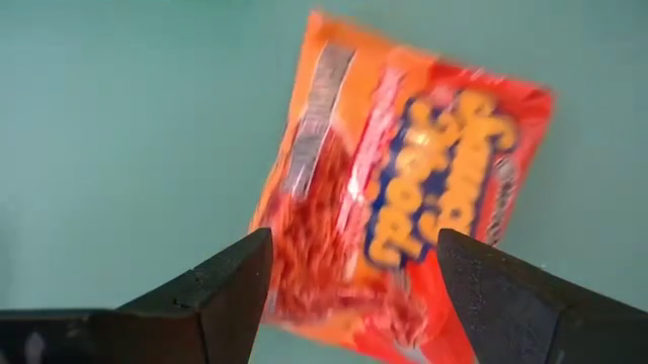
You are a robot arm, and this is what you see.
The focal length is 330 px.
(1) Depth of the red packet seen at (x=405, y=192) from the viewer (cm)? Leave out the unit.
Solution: 14.3
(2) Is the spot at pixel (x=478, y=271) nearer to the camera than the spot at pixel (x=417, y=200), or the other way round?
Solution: spot at pixel (x=478, y=271)
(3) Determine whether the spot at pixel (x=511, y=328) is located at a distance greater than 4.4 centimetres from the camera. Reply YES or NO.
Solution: YES
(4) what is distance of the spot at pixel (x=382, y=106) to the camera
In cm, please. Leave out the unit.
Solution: 14.2
